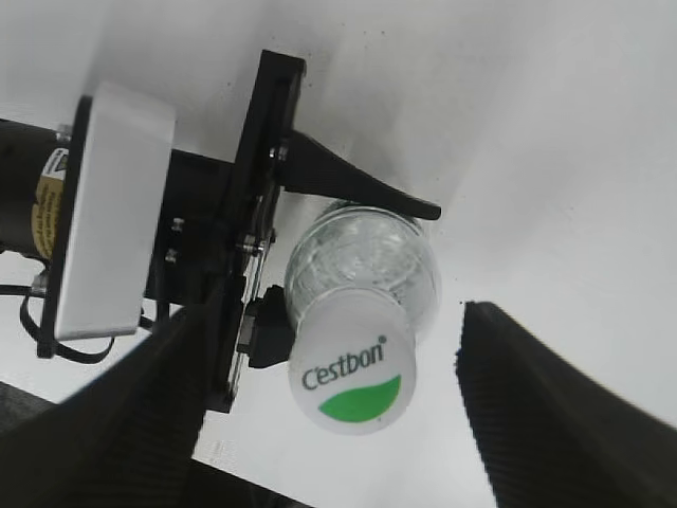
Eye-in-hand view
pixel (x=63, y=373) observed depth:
0.36 meters
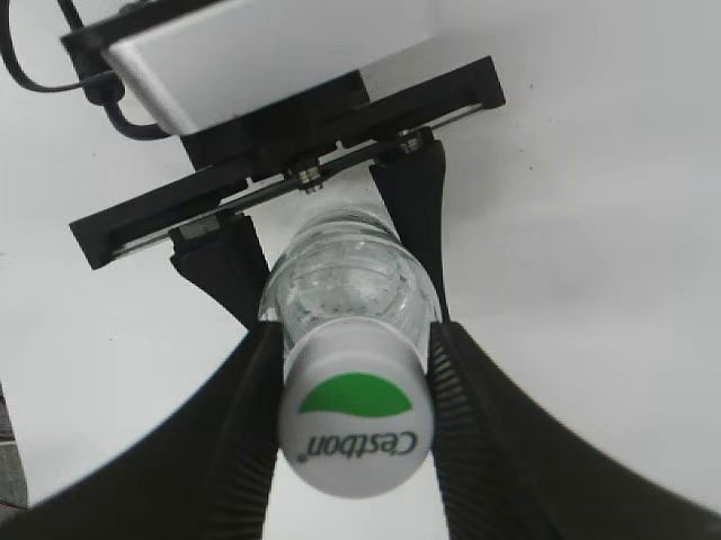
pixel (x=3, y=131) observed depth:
0.29 meters
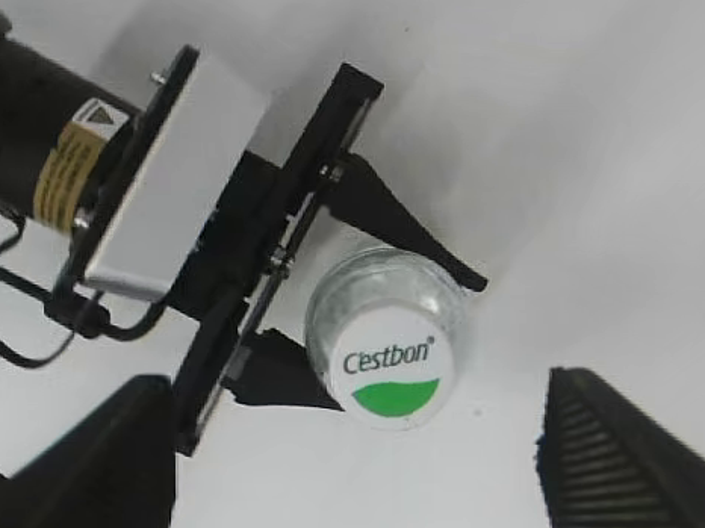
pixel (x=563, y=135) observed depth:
0.38 meters
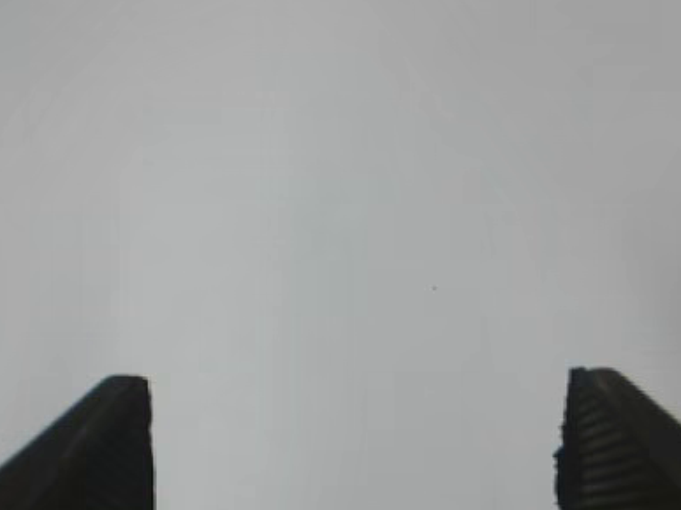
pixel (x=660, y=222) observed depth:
0.43 meters
